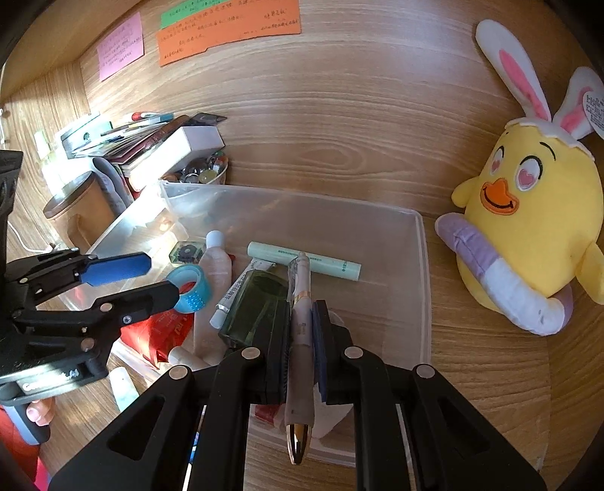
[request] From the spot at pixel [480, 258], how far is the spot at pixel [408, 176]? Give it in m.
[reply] 0.154 m
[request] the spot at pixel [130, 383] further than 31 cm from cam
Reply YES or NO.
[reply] NO
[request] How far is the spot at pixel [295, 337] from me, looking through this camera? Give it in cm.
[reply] 10.6 cm
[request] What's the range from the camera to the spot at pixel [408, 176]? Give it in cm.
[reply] 24.4 cm
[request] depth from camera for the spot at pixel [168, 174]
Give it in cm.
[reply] 25.2 cm
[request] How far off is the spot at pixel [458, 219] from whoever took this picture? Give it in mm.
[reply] 156 mm
